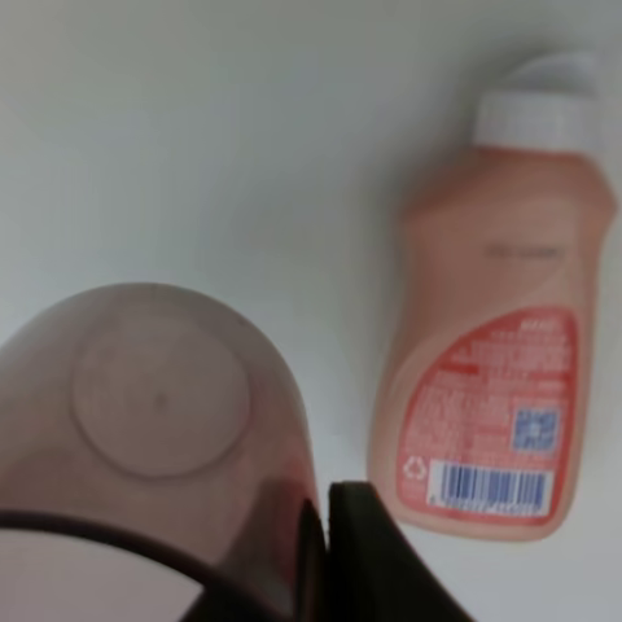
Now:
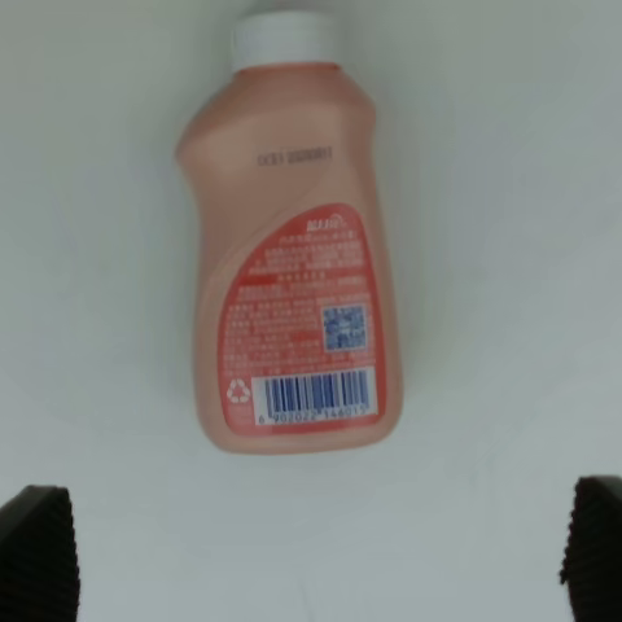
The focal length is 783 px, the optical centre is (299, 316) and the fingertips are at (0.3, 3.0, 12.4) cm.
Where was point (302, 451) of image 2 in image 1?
[465, 536]
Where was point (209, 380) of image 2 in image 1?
[387, 449]
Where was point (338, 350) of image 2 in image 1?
[523, 450]
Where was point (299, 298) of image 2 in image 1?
[496, 393]
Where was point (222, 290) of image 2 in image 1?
[419, 369]
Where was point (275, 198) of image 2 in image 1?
[495, 291]
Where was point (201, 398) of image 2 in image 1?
[374, 462]
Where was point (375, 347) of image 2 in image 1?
[560, 454]
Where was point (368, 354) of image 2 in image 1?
[552, 459]
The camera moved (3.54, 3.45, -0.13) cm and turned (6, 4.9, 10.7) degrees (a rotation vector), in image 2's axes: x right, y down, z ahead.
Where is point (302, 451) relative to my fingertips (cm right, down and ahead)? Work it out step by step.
Match in image 1: (465, 536)
Lens distortion: small
Corrected for the turn = (465, 536) rotated by (-6, -4.9, -10.7) degrees = (447, 593)
Disparity in x = 447 - 302 = 145 px
Pixels from centre = 447 - 299 = 148 px
Depth = (focal length · move right - pixels from centre · move ahead) / disparity = (783 · 3.54 - 148 · (-0.13)) / 145 = (2771.82 - (-19.24)) / 145 = 2791.06 / 145 = 19.2 cm
Right of the camera = (x - centre x) · depth / focal length = (302 - 299) · 19.2 / 783 = 0.1 cm
Down from the camera = (y - centre y) · depth / focal length = (451 - 316) · 19.2 / 783 = 3.3 cm
From the fingertips = (right, down, depth) - fingertips = (0.1, 3.3, 19.2) - (0.3, 3.0, 12.4) = (-0.2, 0.3, 6.8) cm
If I closed now, would that point be between the fingertips? no
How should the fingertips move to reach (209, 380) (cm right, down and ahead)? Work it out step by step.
Match in image 1: (387, 449)
Lens distortion: small
Corrected for the turn = (387, 449) rotated by (-6, -4.9, -10.7) degrees = (352, 521)
Disparity in x = 352 - 209 = 143 px
Pixels from centre = 352 - 299 = 53 px
Depth = (focal length · move right - pixels from centre · move ahead) / disparity = (783 · 3.54 - 53 · (-0.13)) / 143 = (2771.82 - (-6.89)) / 143 = 2778.71 / 143 = 19.4 cm
Right of the camera = (x - centre x) · depth / focal length = (209 - 299) · 19.4 / 783 = -2.2 cm
Down from the camera = (y - centre y) · depth / focal length = (380 - 316) · 19.4 / 783 = 1.6 cm
From the fingertips = (right, down, depth) - fingertips = (-2.2, 1.6, 19.4) - (0.3, 3.0, 12.4) = (-2.5, -1.4, 7.0) cm
If I closed now, would that point be between the fingertips? no
